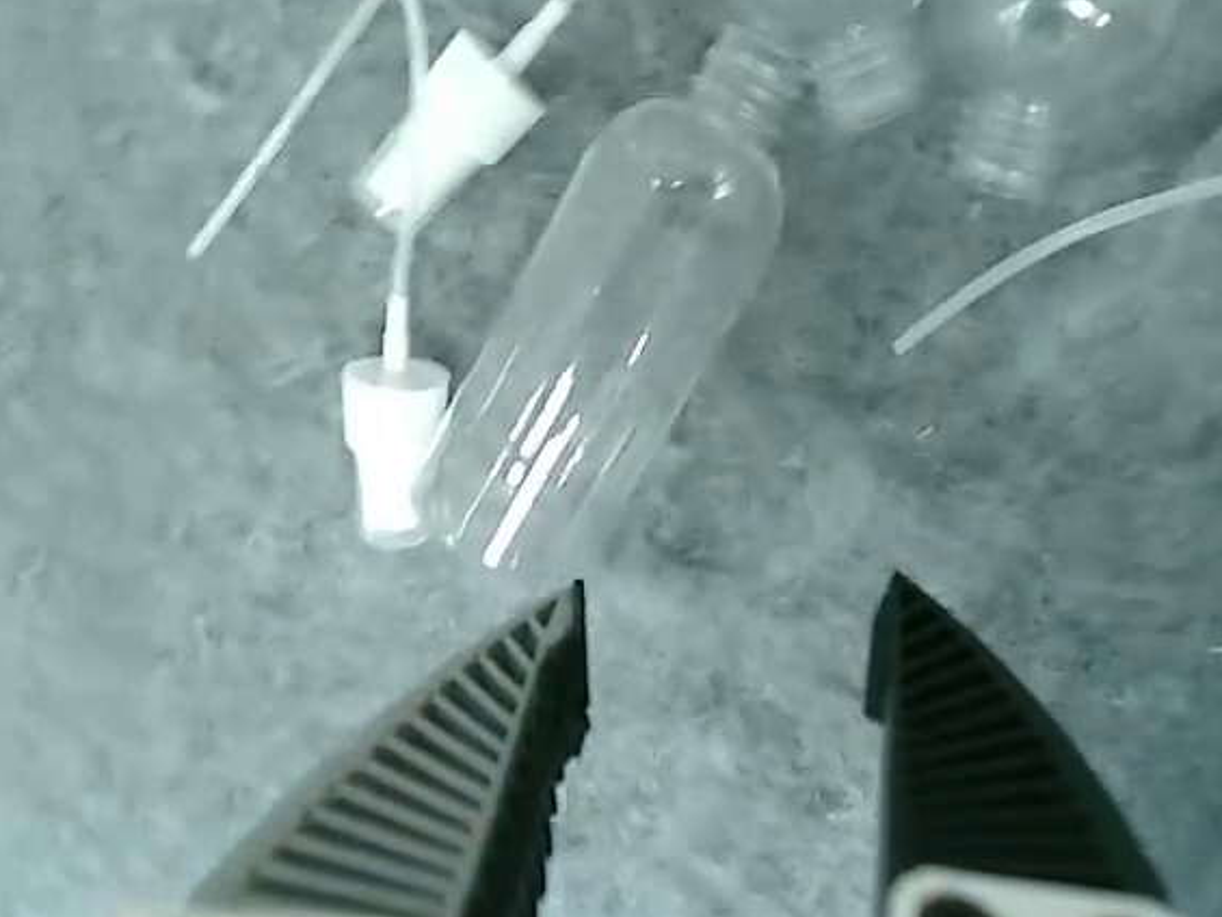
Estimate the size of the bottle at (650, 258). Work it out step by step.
Real span: about 11.7 cm
Opposite edges: (484, 565), (767, 44)
Apparent span = sqrt((767 - 484)^2 + (565 - 44)^2) = 593 px
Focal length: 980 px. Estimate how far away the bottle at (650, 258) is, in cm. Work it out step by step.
Distance = focal length * real span / apparent span = 980 * 11.7 / 593 = 19.3 cm
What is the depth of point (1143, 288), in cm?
18.0
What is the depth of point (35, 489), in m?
0.223
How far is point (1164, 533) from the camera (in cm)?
19.2
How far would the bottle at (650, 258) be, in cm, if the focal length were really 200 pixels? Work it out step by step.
Distance = focal length * real span / apparent span = 200 * 11.7 / 593 = 3.9 cm
